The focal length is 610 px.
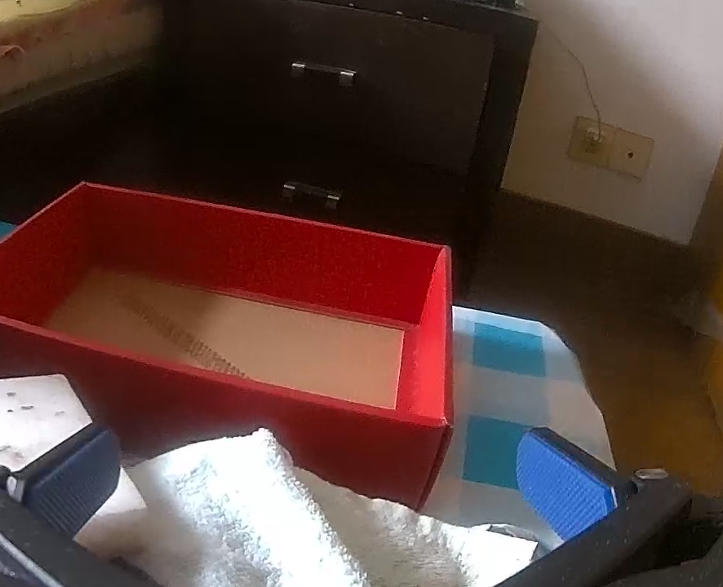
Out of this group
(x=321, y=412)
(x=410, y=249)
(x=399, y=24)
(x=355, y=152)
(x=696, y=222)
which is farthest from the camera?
(x=696, y=222)

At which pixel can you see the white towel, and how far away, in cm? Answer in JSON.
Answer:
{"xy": [281, 523], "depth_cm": 19.1}

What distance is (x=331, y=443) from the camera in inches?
10.92

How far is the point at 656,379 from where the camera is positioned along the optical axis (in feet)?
3.041

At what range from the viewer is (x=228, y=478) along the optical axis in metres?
0.207

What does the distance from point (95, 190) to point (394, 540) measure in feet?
1.124

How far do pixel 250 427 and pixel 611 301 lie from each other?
101.3cm

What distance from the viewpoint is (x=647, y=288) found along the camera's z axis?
1204 mm

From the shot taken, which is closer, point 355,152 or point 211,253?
point 211,253

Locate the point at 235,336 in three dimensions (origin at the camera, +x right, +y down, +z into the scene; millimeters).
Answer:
(-85, 29, 406)

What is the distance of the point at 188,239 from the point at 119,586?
1.290 ft

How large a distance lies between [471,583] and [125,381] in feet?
0.596

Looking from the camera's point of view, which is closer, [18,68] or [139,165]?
[18,68]

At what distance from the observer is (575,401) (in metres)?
0.401

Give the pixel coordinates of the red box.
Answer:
[232,377]

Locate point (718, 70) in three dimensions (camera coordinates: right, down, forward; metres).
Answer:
(0.710, -0.433, 0.992)

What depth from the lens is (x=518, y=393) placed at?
1.310 ft

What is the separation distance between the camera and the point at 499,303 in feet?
3.447

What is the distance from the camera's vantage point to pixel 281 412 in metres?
0.271
